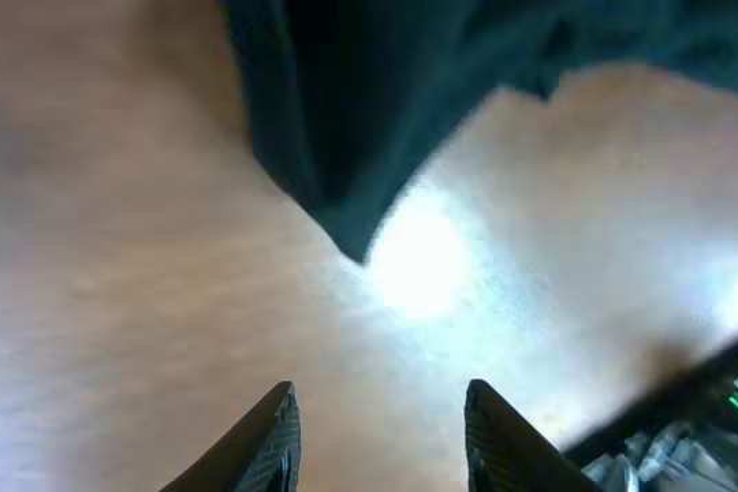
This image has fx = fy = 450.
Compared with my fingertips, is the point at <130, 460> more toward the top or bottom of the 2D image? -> bottom
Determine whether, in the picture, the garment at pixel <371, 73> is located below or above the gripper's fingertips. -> above
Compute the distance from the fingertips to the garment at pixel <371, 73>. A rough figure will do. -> about 8 centimetres
